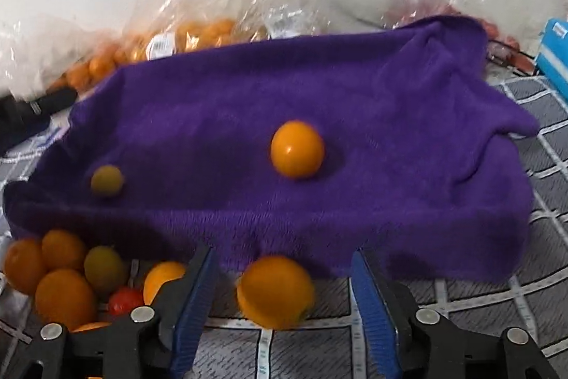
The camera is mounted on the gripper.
- true width of the orange fruit: 0.03 m
